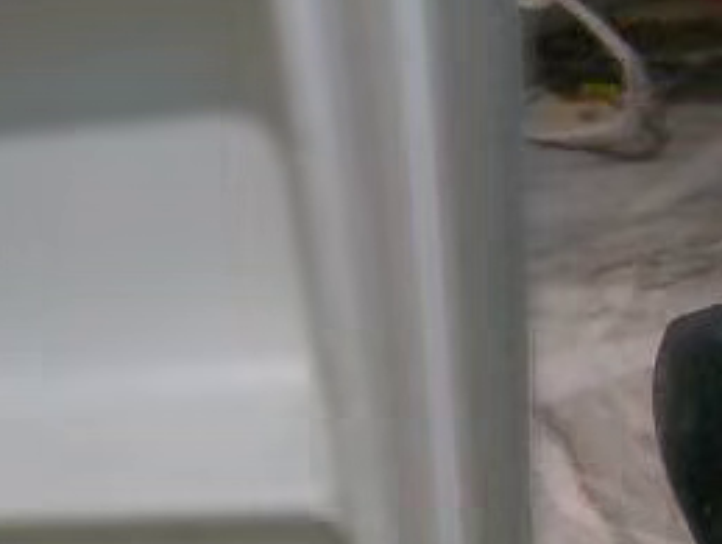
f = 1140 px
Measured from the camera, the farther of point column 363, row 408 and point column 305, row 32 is point column 363, row 408.
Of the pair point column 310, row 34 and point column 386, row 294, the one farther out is point column 386, row 294.
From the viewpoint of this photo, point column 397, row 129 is 34.7 centimetres away.
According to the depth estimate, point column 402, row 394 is 39.6 centimetres from the camera.
